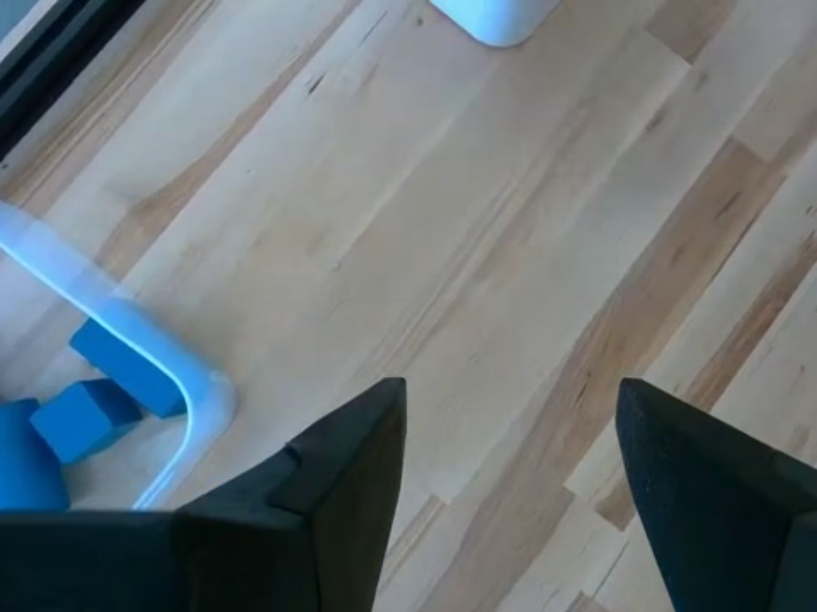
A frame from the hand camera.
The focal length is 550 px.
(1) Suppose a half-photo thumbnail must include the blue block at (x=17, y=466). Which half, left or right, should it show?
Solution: Left.
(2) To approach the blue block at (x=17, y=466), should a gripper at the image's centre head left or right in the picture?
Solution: Left.
